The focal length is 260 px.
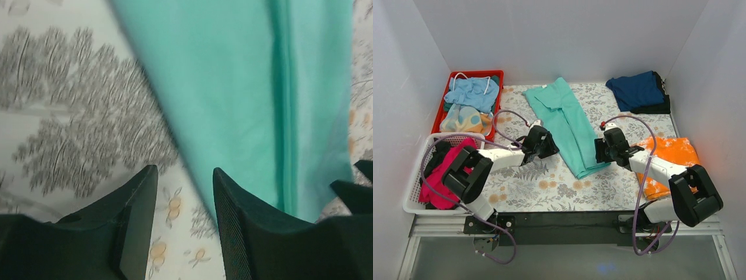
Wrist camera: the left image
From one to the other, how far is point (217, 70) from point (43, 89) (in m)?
0.105

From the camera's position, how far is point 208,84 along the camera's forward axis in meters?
0.172

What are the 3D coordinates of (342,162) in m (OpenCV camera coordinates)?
(0.171, 0.025, 0.281)

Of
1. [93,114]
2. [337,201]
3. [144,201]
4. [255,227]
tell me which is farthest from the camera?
[337,201]

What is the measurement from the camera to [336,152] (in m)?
0.272

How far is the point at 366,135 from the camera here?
32.8 cm

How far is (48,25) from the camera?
12.1 cm

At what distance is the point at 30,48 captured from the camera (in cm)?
11.9

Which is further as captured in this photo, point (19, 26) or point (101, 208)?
point (19, 26)

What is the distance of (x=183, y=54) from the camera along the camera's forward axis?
15.7 cm

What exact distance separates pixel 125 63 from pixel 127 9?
29 mm

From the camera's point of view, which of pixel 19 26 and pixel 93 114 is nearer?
pixel 19 26

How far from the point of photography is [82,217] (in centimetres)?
7.4

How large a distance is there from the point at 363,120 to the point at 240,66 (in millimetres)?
226

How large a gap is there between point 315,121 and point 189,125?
13.5cm

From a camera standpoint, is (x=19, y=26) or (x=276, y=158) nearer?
(x=19, y=26)

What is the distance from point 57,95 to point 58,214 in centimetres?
6.6

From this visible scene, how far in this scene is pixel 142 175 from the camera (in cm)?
12.5

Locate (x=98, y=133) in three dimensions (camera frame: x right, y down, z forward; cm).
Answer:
(-5.0, -0.4, 14.5)

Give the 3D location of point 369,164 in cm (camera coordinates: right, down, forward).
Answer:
(19.5, 2.5, 27.1)

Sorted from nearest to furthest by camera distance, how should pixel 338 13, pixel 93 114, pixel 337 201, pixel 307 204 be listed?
pixel 93 114
pixel 338 13
pixel 307 204
pixel 337 201

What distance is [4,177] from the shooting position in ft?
0.408

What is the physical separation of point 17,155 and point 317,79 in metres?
0.232
